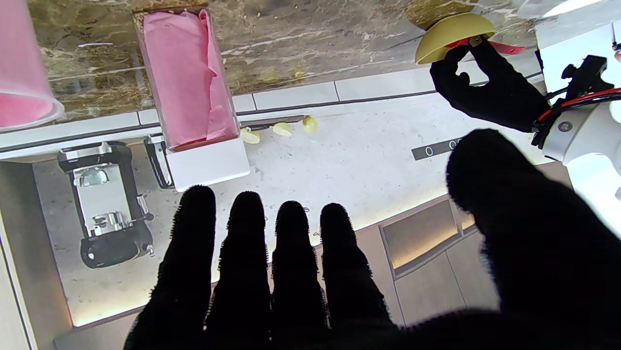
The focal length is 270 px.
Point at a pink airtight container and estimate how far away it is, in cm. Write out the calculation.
Location: (180, 50)
Endpoints: (151, 86), (223, 67)
Span in the image = sqrt((223 - 151)**2 + (86 - 67)**2) = 74 px
Actual span ~ 5.6 cm
Depth = focal length * actual span / span in the image = 270 * 5.6 / 74 = 20.4 cm
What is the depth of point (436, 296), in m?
0.725
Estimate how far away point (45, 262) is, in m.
0.462
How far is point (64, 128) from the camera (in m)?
0.467
